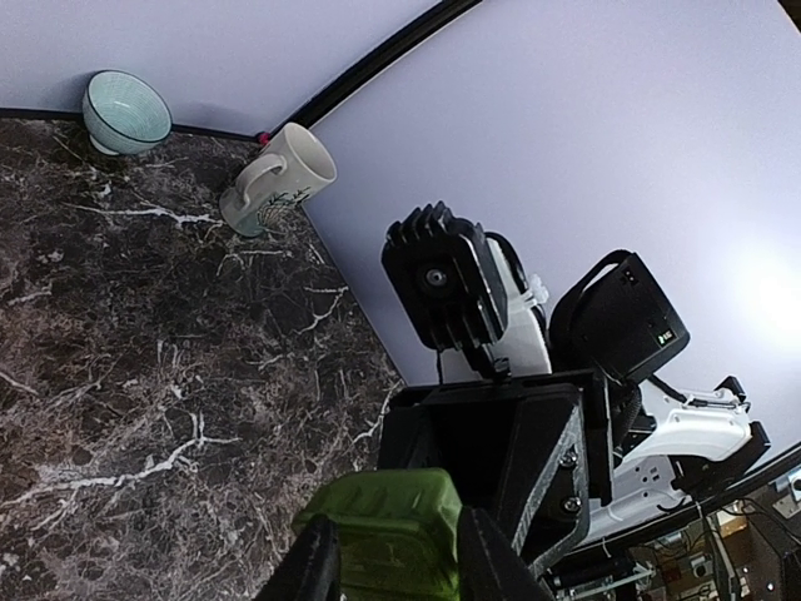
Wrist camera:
How far does the camera sit from the mug? Answer in a sentence.
Answer: The camera is separated from the mug by 46.2 centimetres.
Please tell me how long the mug is. Answer in a sentence.
Answer: Based on the photo, the length of the mug is estimated at 15.7 centimetres.
